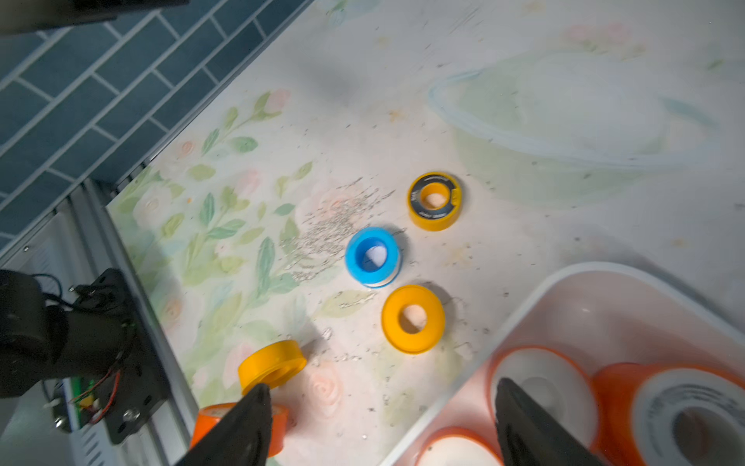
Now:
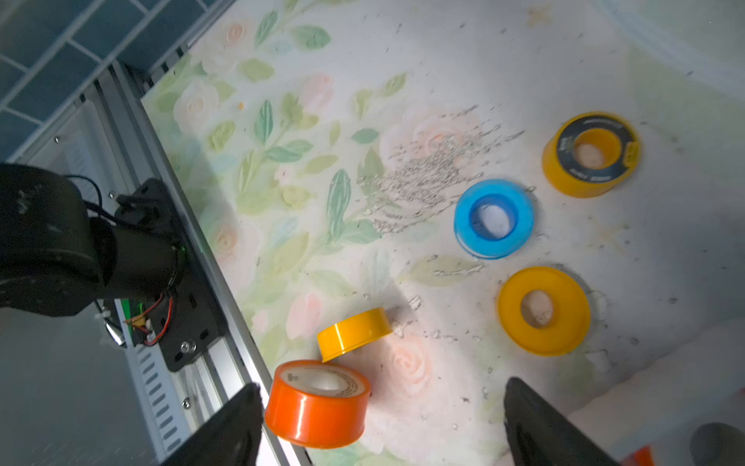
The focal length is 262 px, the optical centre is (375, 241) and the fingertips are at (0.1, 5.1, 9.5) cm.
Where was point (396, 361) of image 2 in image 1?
[315, 388]
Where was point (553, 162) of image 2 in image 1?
[410, 209]
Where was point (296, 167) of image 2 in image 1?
[232, 241]
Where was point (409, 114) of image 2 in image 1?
[316, 189]
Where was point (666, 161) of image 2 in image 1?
[486, 198]
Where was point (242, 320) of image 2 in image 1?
[184, 381]
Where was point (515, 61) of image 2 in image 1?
[384, 145]
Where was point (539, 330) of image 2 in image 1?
[413, 335]
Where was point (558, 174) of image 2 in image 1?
[415, 216]
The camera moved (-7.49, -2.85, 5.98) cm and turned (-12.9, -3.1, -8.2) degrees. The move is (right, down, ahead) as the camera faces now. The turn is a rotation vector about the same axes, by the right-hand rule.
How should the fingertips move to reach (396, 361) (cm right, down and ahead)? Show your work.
In image 1: (315, 388)
Lens distortion: small
Corrected for the turn = (315, 388) rotated by (12.9, 3.1, 8.2) degrees = (320, 309)
Parallax in x = 320 − 396 = -76 px
Pixels from centre = 320 − 375 = -55 px
Depth = (focal length × move right − pixels from centre × move ahead) / parallax = (262 × (-7.49) − (-55) × 5.98) / (-76) = (-1962.38 − (-328.9)) / (-76) = -1633.48 / (-76) = 21.5 cm
Right of the camera ≈ 1.7 cm
Down from the camera ≈ 9.1 cm
Offset = (right, down, depth) − fingertips = (1.7, 9.1, 21.5) − (0.1, 5.1, 9.5) = (1.6, 4.0, 12.0) cm
Between the fingers? no
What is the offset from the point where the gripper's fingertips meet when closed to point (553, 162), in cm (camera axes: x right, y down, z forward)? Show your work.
In image 1: (410, 209)
Lens distortion: small
Corrected for the turn = (410, 209) rotated by (12.9, 3.1, 8.2) degrees = (436, 153)
Parallax in x = 436 − 553 = -117 px
Pixels from centre = 436 − 375 = 61 px
Depth = (focal length × move right − pixels from centre × move ahead) / parallax = (262 × (-7.49) − 61 × 5.98) / (-117) = (-1962.38 − 364.78) / (-117) = -2327.16 / (-117) = 19.9 cm
Right of the camera ≈ 13.5 cm
Down from the camera ≈ -5.6 cm
Offset = (right, down, depth) − fingertips = (13.5, -5.6, 19.9) − (0.1, 5.1, 9.5) = (13.4, -10.7, 10.4) cm
Between the fingers? no
